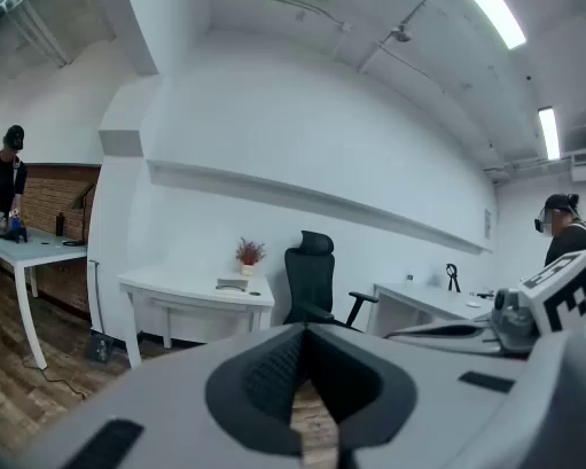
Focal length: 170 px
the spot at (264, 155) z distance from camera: 1.23 metres
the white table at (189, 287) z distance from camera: 0.77 metres
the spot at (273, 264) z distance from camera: 1.41 metres
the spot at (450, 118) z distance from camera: 1.63 metres
